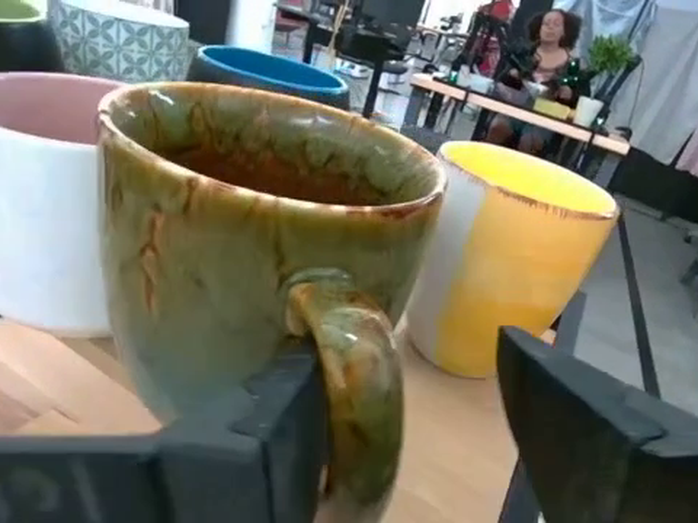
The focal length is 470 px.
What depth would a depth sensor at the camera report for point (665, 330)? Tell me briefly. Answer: 2508 mm, roughly.
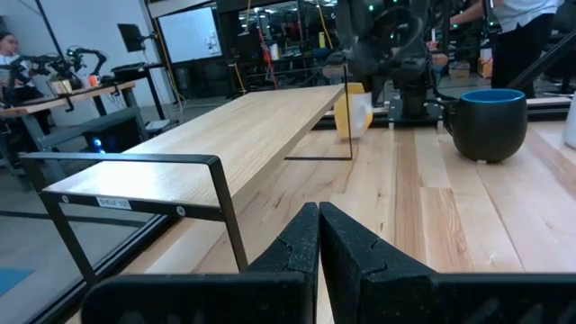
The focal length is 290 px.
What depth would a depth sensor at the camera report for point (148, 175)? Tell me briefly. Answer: 261 mm, roughly.
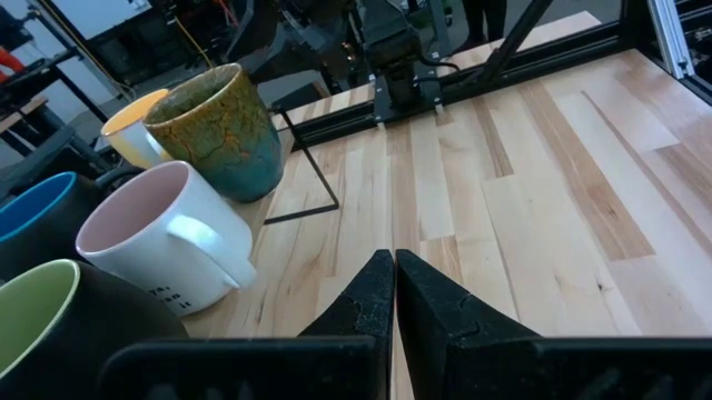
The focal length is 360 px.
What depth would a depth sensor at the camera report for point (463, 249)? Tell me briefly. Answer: 417 mm, roughly.
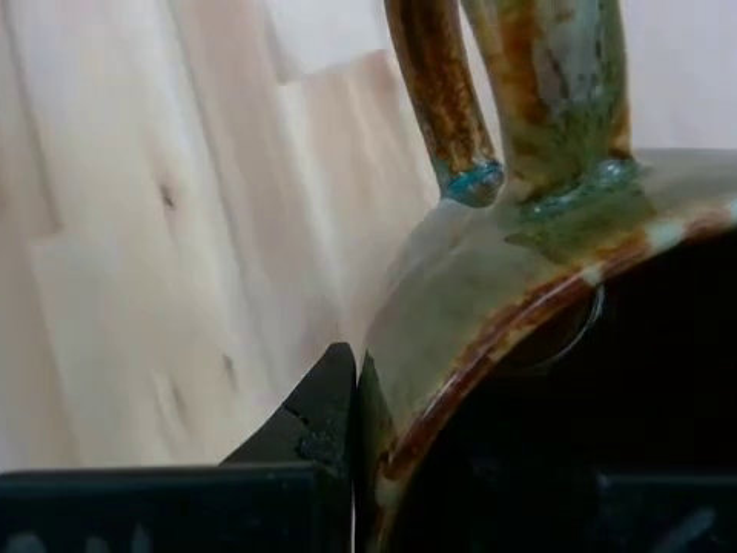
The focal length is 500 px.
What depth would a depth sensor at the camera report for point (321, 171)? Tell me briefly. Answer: 189 mm, roughly.
